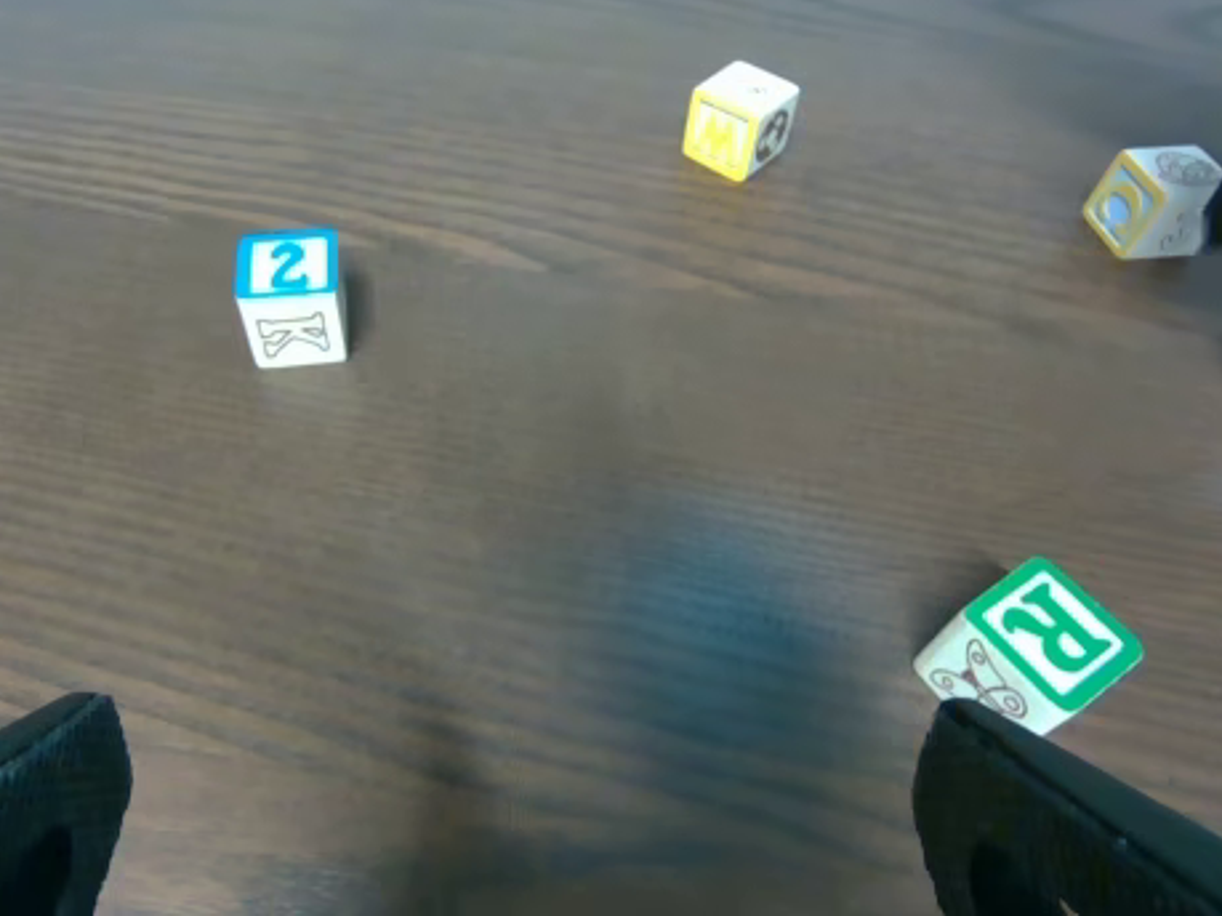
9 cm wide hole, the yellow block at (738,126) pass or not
Yep
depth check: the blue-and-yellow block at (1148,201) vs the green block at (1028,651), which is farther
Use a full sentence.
Between the blue-and-yellow block at (1148,201) and the green block at (1028,651), the more distant from the lens is the blue-and-yellow block.
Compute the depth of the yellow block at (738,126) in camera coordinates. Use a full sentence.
The range from the camera to the yellow block at (738,126) is 0.33 m.
